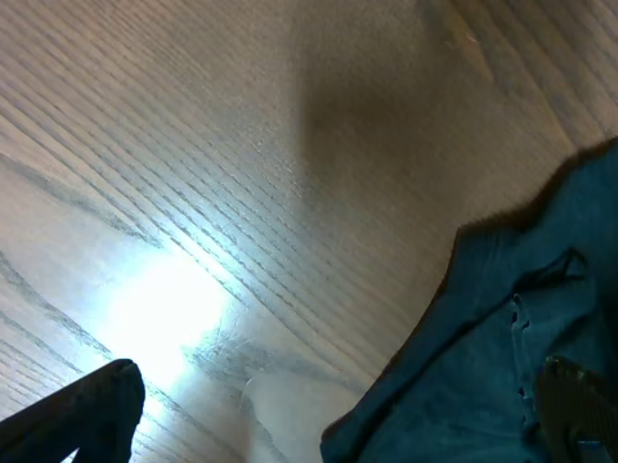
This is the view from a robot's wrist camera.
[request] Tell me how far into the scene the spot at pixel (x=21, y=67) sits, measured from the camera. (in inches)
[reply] about 8.4 inches
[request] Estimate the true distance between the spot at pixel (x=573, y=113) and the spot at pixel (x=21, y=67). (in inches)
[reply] about 11.4 inches
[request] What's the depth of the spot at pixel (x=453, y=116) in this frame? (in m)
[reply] about 0.221 meters
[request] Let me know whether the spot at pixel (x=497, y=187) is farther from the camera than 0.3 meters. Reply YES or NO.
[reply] NO
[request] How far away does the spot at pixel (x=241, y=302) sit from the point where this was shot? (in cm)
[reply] about 23.8 centimeters
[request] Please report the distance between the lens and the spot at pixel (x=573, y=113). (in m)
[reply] about 0.222 meters
